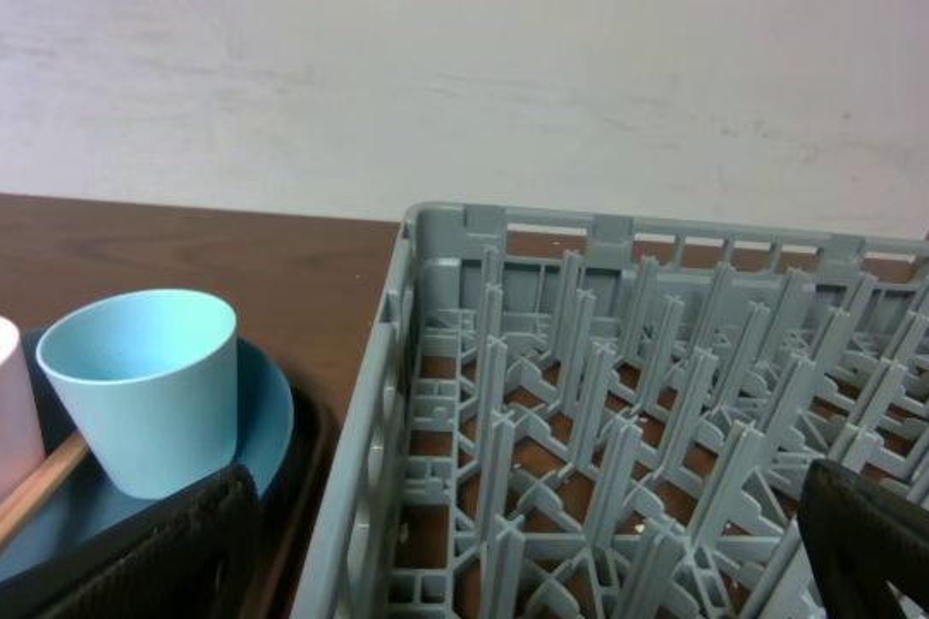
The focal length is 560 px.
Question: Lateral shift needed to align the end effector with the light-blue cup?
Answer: Something like 6.0 inches left.

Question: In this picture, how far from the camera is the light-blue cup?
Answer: Maybe 8.8 inches.

